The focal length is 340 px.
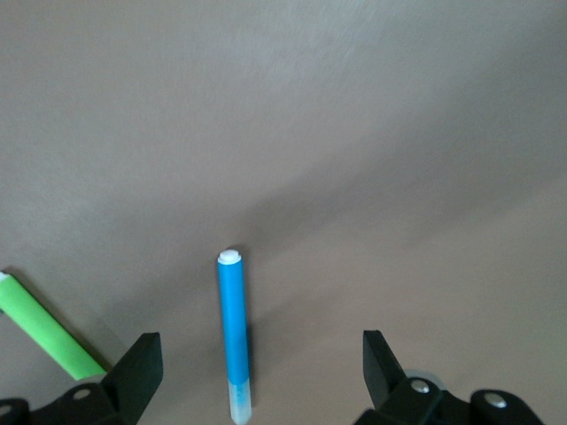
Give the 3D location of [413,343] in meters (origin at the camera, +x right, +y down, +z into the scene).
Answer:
(0.100, 0.102, 0.268)

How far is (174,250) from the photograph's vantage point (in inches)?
8.92

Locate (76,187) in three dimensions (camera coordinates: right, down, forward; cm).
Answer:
(-12.9, -1.6, 21.0)

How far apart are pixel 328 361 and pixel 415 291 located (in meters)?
0.09

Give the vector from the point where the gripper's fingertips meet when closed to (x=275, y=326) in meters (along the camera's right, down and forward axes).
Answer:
(0.004, 0.022, 0.086)

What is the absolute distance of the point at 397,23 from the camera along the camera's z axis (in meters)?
0.21

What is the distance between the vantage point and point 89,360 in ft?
0.76

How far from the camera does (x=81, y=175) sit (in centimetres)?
20.8

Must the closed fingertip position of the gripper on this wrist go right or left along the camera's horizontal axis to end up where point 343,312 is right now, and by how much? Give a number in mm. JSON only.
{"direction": "right", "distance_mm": 54}

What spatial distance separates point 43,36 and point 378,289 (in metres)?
0.26

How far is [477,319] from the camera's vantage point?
0.885 ft

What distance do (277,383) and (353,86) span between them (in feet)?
0.73

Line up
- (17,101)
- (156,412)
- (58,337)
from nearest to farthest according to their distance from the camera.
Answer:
(17,101) → (58,337) → (156,412)

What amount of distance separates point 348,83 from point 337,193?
7.0 centimetres

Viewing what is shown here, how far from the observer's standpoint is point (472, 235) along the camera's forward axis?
0.25 meters

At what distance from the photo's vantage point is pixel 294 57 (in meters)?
0.21

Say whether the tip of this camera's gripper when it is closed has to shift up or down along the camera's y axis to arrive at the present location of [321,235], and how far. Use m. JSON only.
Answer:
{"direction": "up", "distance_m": 0.045}

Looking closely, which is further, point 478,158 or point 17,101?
point 478,158

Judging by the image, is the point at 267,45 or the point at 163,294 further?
the point at 163,294

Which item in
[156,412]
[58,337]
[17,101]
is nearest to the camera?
[17,101]

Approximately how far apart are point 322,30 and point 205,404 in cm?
27.4

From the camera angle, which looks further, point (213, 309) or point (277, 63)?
point (213, 309)

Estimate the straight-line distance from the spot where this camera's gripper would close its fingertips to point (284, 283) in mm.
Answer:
80

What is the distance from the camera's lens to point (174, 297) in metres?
0.23

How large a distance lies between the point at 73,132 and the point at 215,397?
209 millimetres

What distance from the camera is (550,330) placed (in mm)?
281

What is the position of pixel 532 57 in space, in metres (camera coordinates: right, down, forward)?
(0.163, -0.103, 0.225)
